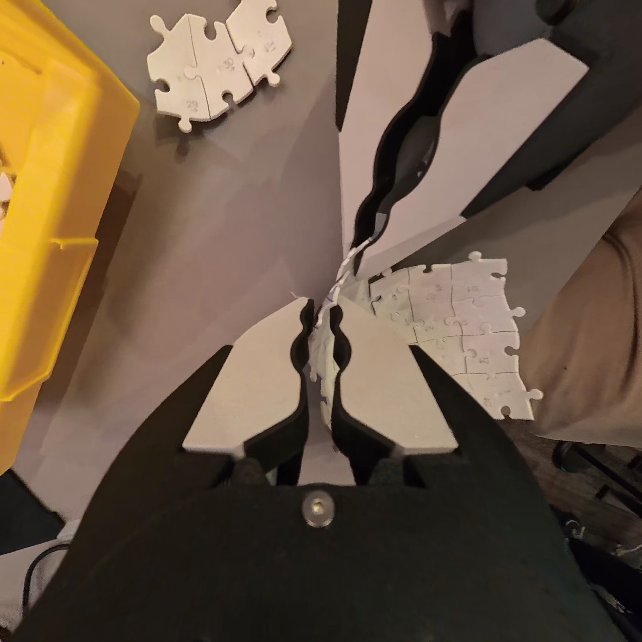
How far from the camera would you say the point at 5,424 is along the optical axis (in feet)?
0.424

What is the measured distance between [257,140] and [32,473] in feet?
0.912

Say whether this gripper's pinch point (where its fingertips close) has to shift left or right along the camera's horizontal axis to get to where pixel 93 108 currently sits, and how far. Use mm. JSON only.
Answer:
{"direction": "left", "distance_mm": 79}

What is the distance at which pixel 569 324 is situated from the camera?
26.0 centimetres

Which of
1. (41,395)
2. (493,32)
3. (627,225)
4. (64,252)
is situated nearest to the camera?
(493,32)

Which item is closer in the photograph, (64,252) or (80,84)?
(80,84)

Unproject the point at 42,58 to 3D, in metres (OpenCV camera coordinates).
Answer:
(-0.097, -0.092, 0.094)

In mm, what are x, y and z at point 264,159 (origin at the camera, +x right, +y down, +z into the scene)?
(-31, -88, 147)

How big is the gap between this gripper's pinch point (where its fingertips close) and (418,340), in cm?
7.4

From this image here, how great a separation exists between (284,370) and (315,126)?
136mm

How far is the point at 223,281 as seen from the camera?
164 millimetres

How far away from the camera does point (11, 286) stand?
4.10 inches

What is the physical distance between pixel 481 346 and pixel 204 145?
19.2 cm

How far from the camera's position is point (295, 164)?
5.89 inches

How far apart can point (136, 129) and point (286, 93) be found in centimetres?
7.8

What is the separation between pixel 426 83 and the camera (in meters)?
0.083

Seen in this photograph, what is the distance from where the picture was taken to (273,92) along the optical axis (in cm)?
13.9

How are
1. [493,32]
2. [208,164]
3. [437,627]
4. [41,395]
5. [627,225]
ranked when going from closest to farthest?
[437,627] < [493,32] < [208,164] < [41,395] < [627,225]

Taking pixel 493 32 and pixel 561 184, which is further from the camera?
pixel 561 184

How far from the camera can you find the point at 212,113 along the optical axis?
0.438 feet

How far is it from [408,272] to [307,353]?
92 millimetres

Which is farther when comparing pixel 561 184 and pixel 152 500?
pixel 561 184

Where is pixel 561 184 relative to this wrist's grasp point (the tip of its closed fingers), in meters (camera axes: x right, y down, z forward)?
(0.152, -0.076, 0.028)

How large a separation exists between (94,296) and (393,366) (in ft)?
0.568

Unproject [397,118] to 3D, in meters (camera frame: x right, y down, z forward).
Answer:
(0.026, -0.069, 0.092)

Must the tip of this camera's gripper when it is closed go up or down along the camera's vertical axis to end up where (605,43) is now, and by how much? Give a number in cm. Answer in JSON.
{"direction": "up", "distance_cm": 5.0}

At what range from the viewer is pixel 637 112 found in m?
0.162
